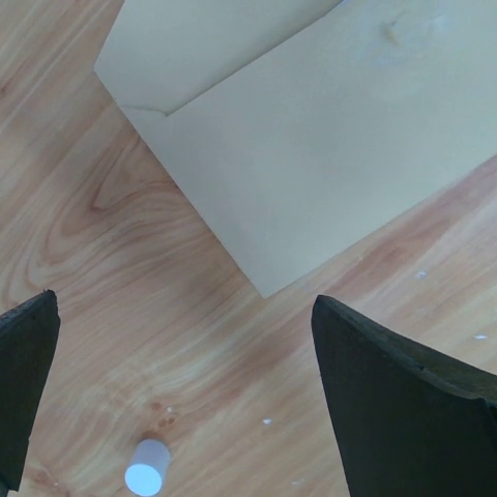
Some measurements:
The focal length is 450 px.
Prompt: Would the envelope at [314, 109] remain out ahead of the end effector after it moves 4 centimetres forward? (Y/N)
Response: Y

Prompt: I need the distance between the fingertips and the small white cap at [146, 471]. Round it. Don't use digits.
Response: twelve centimetres

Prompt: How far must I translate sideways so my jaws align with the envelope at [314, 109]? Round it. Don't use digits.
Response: right: five centimetres

